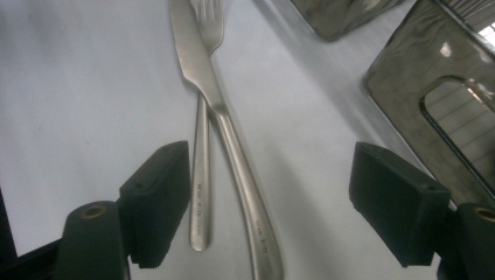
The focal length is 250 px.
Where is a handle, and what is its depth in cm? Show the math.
Location: (200, 189)
Edges: (199, 93), (199, 250)
Apparent size = 250 - 93 = 157 px
Real size: about 9.8 cm
Distance from the camera = focal length * real size / apparent size = 250 * 9.8 / 157 = 15.6 cm
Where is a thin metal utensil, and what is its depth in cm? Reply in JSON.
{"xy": [193, 55], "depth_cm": 17.3}
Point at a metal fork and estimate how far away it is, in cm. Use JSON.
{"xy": [208, 13], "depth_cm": 19.0}
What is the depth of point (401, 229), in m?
0.072
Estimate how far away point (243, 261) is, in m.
0.147
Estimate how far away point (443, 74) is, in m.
0.108
